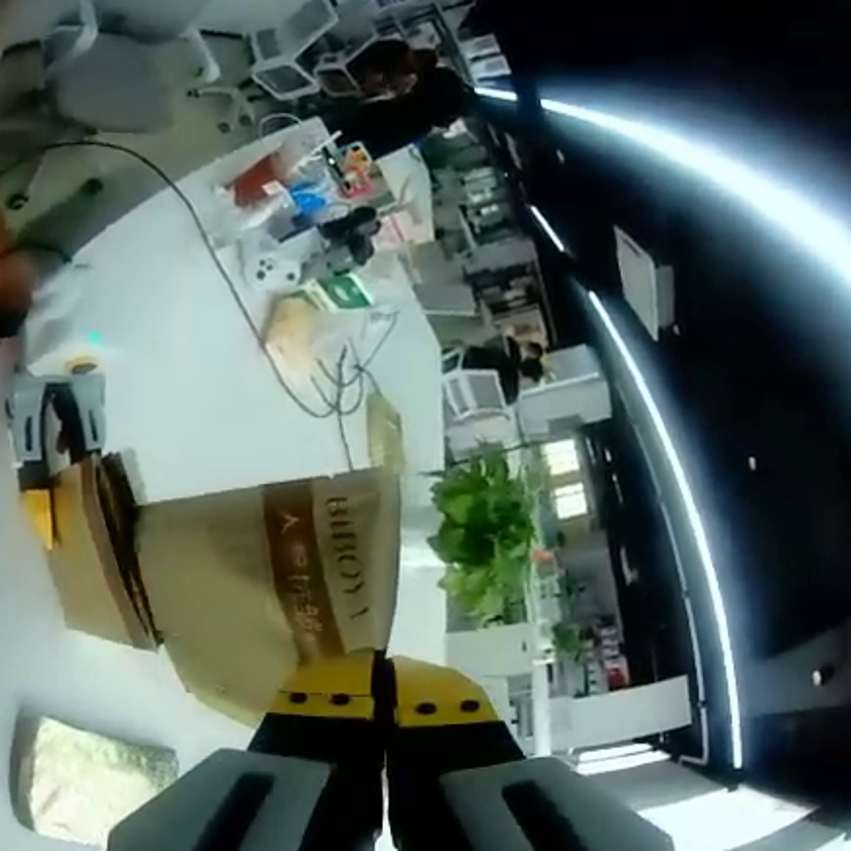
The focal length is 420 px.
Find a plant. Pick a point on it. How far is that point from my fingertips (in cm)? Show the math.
Where the fingertips would meet: pixel (435, 624), depth ≈ 12.8 cm
Plant: pixel (485, 535), depth ≈ 80.3 cm
Forward = object depth − fingertip depth = 80.3 − 12.8 = 67.5 cm
Right of the fingertips ≈ 15.6 cm
Down from the fingertips ≈ 10.5 cm
Distance = √(forward² + right² + down²) = √(67.5² + 15.6² + 10.5²) = 70.1 cm
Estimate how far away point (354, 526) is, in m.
0.120
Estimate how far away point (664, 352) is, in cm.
343.2
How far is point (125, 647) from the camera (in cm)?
30.2
